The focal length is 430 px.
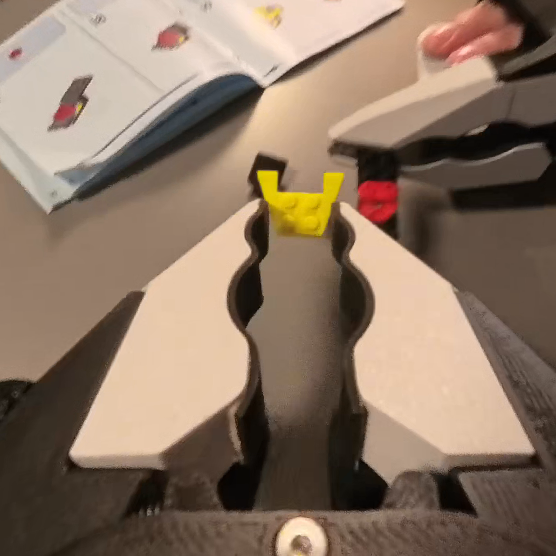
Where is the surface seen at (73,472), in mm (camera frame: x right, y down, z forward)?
(-28, 27, 66)

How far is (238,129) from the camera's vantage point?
23.1cm

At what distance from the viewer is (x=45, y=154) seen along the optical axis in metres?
0.204

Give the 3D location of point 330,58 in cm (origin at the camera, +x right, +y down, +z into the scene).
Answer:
(3.5, -13.9, 26.2)

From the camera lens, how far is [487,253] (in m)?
0.209

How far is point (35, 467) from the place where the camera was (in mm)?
66

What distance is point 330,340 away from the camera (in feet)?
0.607

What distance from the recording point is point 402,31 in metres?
0.279

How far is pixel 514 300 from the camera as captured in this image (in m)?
0.199

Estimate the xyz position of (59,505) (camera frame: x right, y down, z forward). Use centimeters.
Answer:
(-2.8, 3.0, 6.2)

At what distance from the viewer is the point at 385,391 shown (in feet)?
0.241

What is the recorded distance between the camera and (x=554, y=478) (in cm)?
6.0
